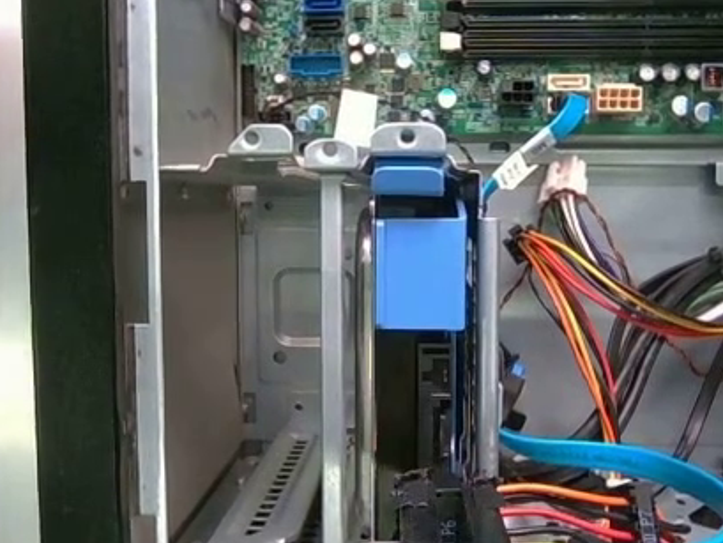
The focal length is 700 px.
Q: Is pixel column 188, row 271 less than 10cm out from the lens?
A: No.
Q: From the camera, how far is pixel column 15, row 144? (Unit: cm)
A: About 33.6cm from the camera.
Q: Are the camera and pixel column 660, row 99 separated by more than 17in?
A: No.
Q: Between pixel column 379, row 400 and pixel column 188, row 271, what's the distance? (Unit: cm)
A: About 10.8cm.
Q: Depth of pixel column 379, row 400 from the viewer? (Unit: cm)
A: Roughly 17.4cm from the viewpoint.
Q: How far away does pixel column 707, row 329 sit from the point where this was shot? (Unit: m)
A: Maybe 0.239m.
